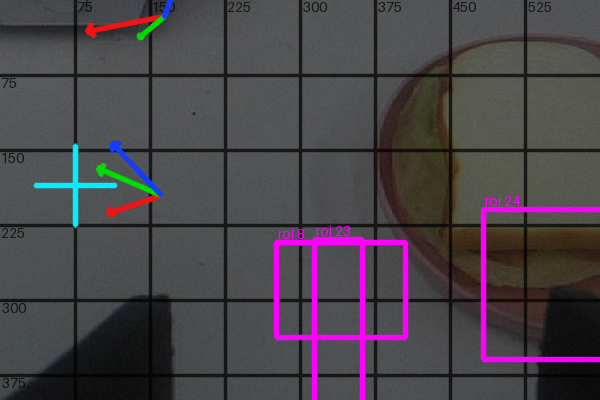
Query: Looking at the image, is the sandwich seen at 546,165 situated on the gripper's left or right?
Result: right
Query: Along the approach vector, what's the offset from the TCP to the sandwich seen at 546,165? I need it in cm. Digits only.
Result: 26.2
